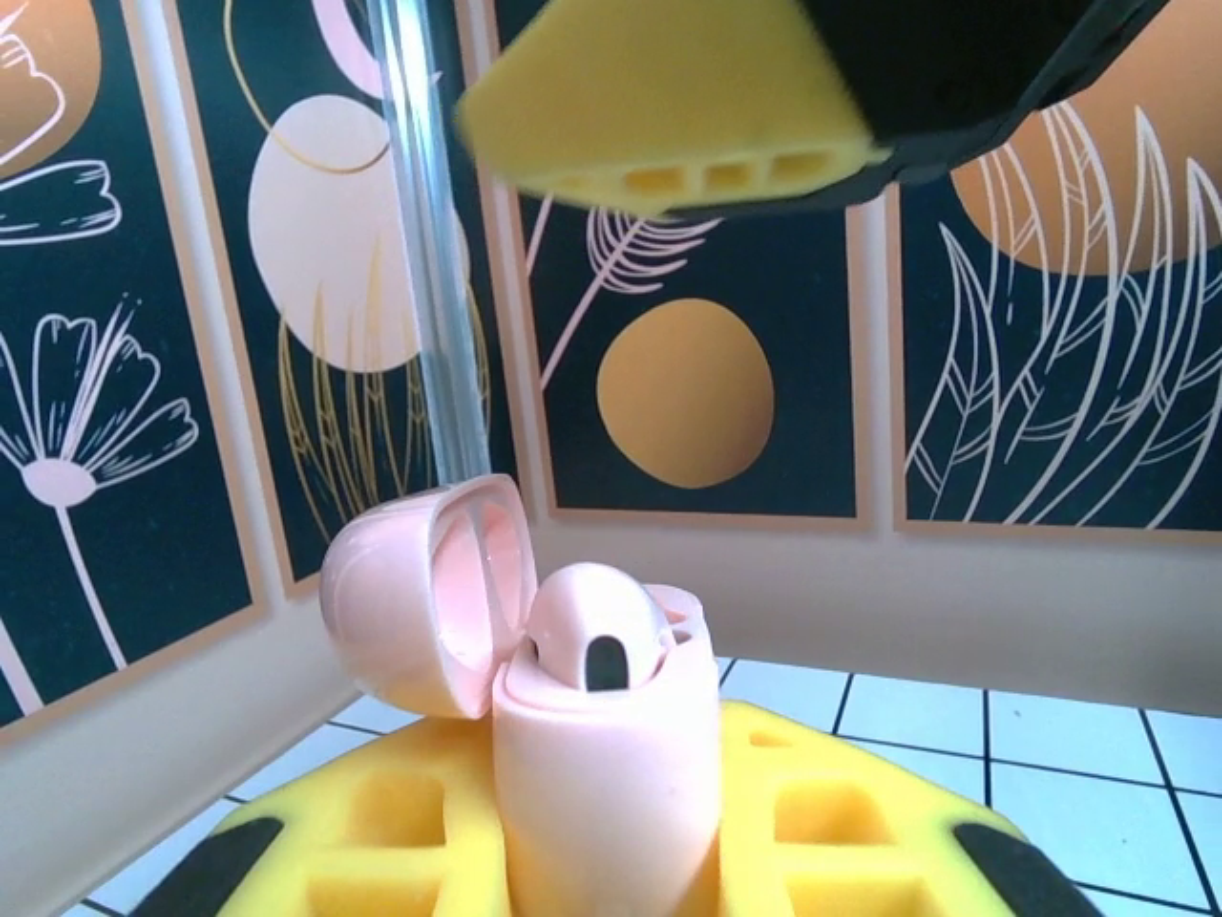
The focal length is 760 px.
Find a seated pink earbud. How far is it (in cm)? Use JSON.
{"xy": [598, 639], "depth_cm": 6.3}
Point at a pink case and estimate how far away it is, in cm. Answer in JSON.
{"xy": [602, 765], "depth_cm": 5.7}
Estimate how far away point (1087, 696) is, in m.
0.62
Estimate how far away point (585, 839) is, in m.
0.06
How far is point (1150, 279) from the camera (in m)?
0.54
